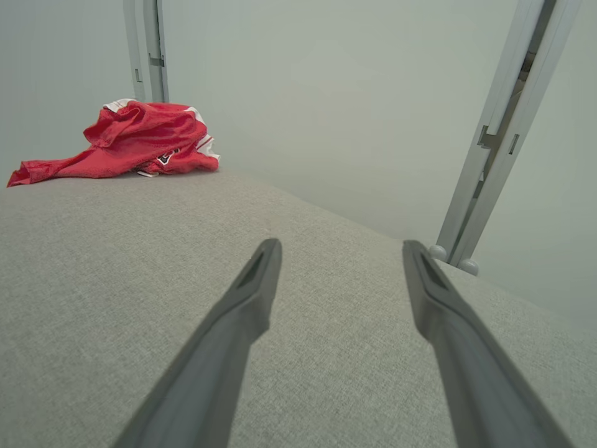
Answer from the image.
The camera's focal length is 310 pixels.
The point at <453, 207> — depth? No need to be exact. 60 cm
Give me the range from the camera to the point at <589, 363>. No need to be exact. 24 cm
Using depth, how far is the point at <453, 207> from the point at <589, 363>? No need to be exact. 40 cm
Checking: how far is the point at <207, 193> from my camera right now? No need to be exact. 46 cm
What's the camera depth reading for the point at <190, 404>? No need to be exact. 6 cm
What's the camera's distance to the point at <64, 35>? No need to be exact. 78 cm
